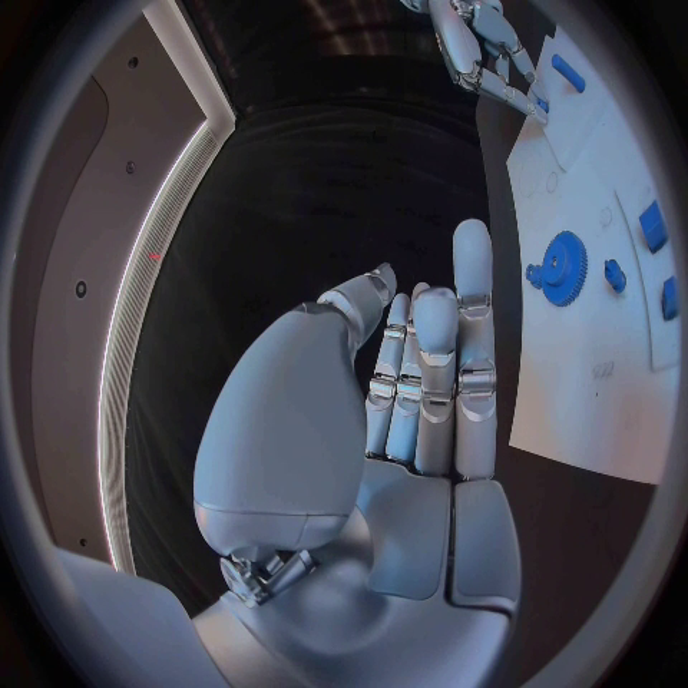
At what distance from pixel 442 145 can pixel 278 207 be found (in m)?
0.778

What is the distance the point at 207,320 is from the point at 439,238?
2.990 feet

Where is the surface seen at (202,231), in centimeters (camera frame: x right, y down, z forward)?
(-73.5, -46.6, 77.4)

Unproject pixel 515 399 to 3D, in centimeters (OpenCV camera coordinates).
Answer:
(20.6, 5.2, 18.6)

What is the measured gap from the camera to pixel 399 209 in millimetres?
627

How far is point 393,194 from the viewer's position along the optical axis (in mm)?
642

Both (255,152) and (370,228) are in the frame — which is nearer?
(370,228)

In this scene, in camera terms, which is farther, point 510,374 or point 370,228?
point 370,228

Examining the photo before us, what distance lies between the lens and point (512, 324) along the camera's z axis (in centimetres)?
21.3

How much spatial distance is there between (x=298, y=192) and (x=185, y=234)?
2.309 ft

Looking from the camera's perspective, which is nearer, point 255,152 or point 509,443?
point 509,443

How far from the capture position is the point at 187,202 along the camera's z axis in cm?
85.2

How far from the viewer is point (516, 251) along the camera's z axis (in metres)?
0.215

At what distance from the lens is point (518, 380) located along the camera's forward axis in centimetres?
18.9

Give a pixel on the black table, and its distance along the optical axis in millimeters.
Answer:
(360,188), 665 millimeters

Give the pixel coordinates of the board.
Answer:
(588, 387)

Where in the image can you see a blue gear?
(562, 265)

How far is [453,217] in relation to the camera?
593 mm

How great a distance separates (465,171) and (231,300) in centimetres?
105.6

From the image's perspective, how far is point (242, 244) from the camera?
0.707 meters
